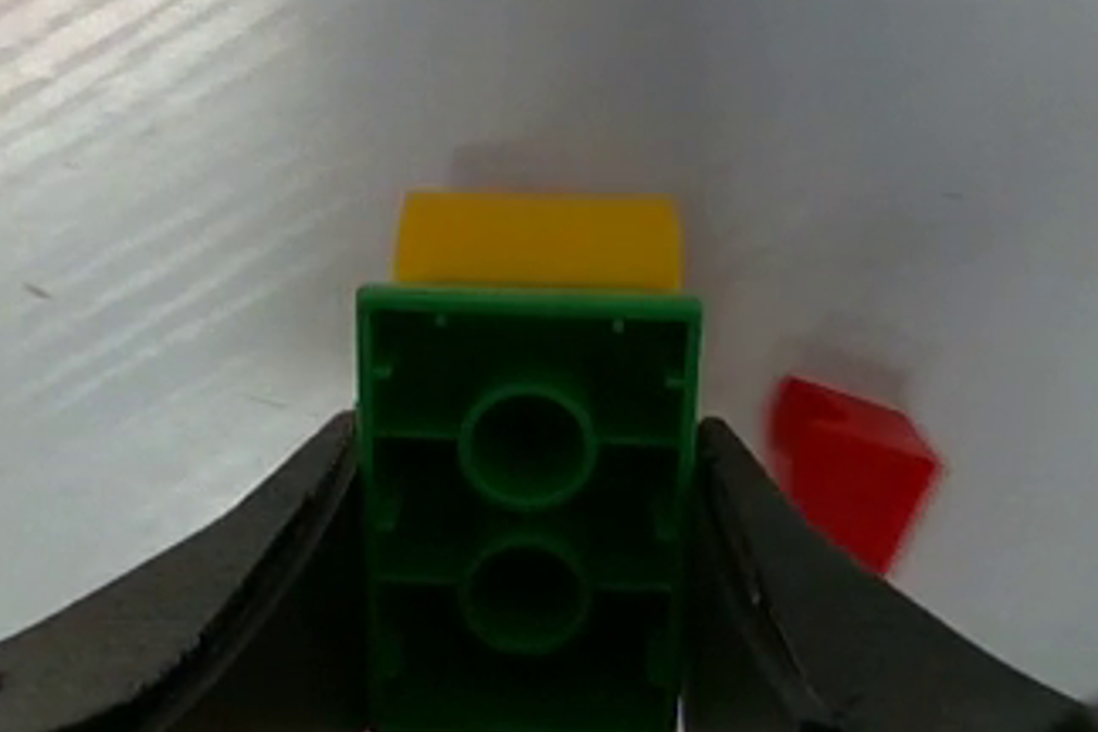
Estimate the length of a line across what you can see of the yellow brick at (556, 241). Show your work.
Actual span ~ 2.8 cm
Edge pixels: (398, 238), (679, 245)
Apparent span = sqrt((679 - 398)**2 + (245 - 238)**2) = 281 px
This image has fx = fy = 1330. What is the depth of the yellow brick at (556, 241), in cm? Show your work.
Distance = focal length * actual span / apparent span = 1330 * 2.8 / 281 = 13.3 cm
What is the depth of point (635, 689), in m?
0.132
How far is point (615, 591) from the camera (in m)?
0.131
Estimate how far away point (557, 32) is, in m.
0.161
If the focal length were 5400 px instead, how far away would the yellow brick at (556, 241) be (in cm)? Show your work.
Distance = focal length * actual span / apparent span = 5400 * 2.8 / 281 = 53.8 cm
